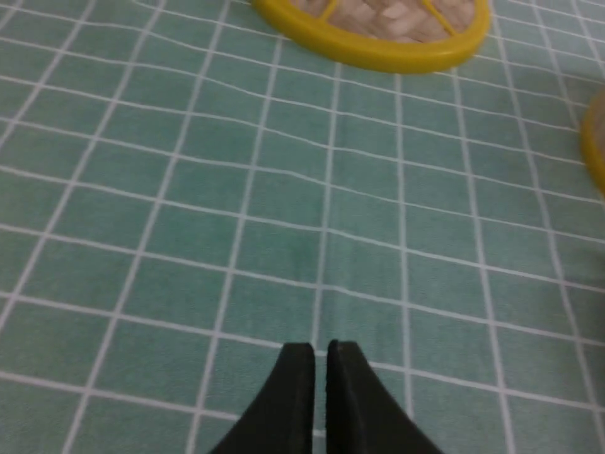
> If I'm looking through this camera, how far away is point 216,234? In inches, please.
12.9
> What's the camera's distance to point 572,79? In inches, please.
20.1
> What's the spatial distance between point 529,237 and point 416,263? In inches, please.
3.4
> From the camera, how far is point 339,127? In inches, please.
16.2
